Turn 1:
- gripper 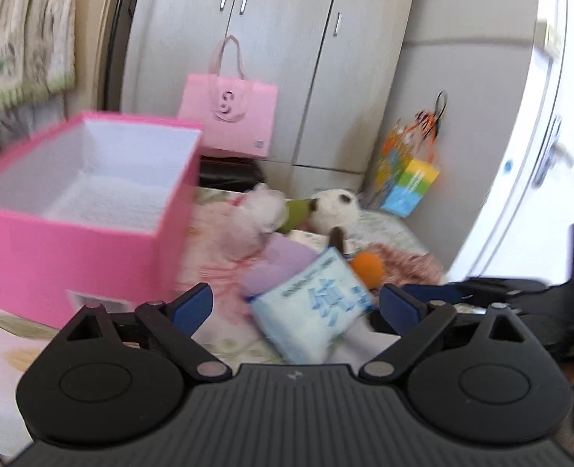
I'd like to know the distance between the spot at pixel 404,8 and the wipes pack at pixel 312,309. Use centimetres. 125.5 cm.
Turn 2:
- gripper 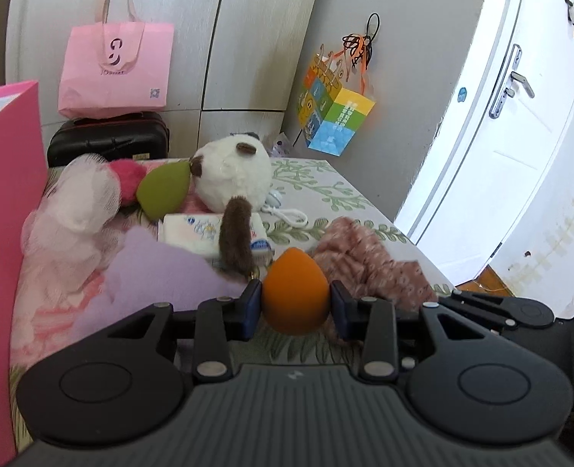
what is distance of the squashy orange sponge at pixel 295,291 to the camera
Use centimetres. 12.9 cm.
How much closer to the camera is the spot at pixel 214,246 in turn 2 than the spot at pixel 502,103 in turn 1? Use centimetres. 33.1 cm.
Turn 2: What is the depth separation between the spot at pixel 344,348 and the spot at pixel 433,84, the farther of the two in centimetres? 33.0 cm.
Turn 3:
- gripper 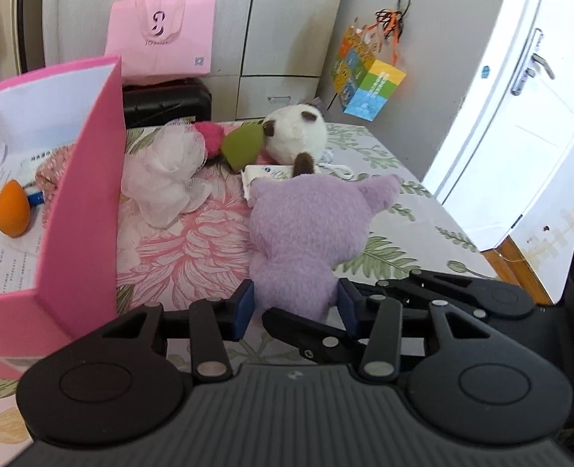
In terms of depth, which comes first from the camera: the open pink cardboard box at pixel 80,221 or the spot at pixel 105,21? The open pink cardboard box at pixel 80,221.
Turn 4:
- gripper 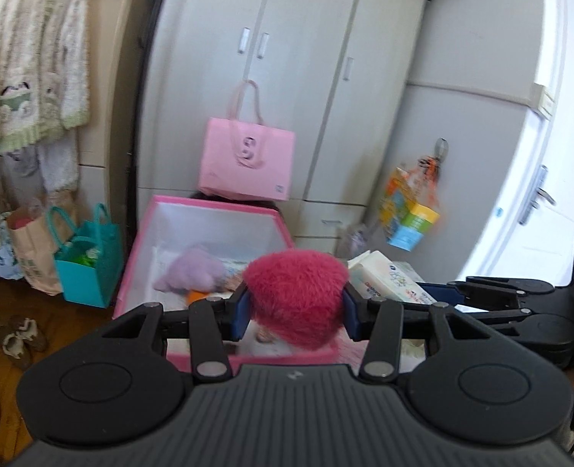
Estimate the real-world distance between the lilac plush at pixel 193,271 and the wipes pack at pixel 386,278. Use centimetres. 25.0 cm.
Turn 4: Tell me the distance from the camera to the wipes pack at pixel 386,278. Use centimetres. 19.7 cm.
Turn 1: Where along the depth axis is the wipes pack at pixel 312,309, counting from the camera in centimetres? 23.2 cm.
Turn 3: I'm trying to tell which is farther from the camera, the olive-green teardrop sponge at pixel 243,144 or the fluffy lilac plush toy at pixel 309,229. The olive-green teardrop sponge.
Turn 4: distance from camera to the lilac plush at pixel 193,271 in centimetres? 35.4 cm.
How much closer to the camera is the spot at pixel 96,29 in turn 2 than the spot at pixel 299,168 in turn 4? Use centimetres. 68.3 cm.
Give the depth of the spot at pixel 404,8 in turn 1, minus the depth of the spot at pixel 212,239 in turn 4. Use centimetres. 36.2 cm.
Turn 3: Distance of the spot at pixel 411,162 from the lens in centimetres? 73.0 cm.
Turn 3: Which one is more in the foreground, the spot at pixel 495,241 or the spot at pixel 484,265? The spot at pixel 484,265.
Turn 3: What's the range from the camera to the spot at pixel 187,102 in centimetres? 69.9 cm.
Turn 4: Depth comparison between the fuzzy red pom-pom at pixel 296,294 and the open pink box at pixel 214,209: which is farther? The open pink box.
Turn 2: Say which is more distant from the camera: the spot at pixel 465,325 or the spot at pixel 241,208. The spot at pixel 241,208.
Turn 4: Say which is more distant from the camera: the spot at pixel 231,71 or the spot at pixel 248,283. The spot at pixel 231,71.
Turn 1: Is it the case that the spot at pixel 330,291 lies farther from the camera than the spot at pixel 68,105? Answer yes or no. No.
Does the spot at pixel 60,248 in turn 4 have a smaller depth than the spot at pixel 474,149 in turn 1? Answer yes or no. No.
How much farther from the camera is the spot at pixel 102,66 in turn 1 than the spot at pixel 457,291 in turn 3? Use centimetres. 68.2 cm.
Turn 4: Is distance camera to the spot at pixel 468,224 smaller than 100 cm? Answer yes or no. Yes.
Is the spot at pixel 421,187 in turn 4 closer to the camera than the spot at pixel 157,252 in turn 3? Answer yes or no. No.
